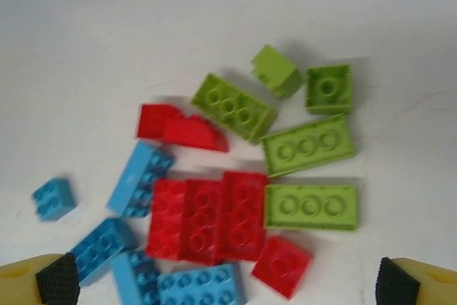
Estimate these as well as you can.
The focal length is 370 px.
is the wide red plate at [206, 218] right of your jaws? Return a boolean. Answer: False
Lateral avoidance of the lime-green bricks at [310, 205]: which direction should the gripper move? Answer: Left
